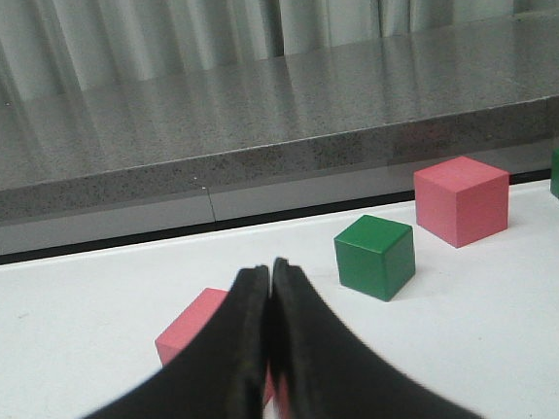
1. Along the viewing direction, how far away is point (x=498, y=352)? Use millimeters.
roughly 342 mm
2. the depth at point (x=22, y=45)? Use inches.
roughly 43.1 in
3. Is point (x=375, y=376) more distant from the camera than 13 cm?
no
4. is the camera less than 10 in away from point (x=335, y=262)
no
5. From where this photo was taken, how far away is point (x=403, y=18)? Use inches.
roughly 43.0 in
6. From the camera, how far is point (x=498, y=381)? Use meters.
roughly 0.322 m
